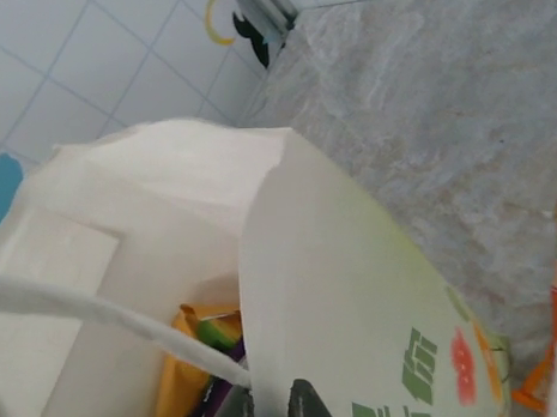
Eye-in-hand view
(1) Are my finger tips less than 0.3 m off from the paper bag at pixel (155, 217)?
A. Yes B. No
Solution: A
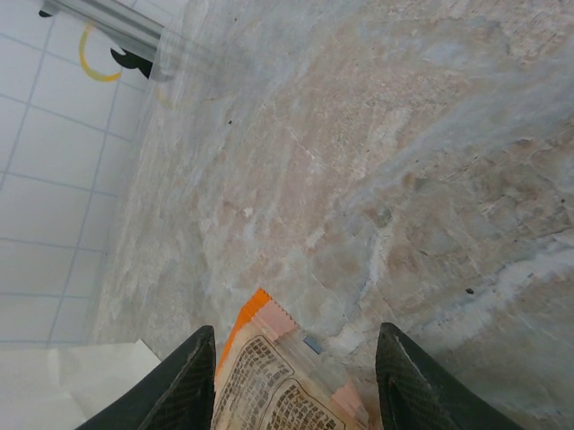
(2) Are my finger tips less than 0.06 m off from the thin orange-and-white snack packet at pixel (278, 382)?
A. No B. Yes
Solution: B
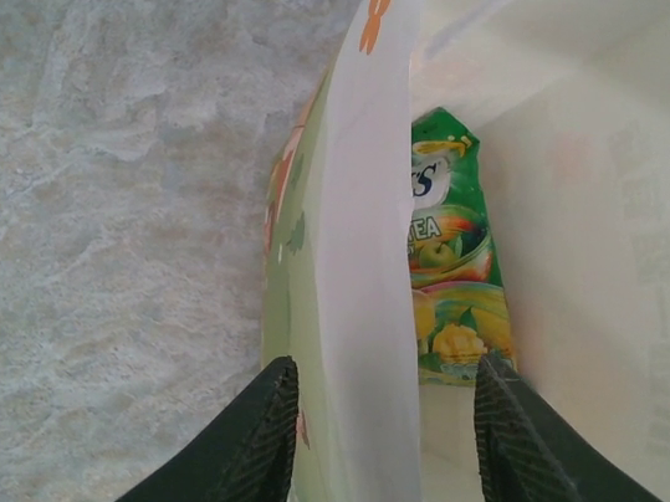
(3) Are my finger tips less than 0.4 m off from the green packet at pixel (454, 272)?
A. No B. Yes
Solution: B
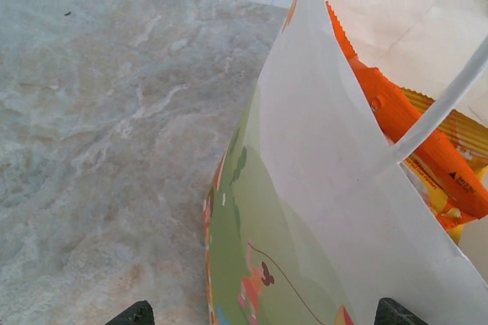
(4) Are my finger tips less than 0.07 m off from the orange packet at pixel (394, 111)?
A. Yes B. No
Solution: B
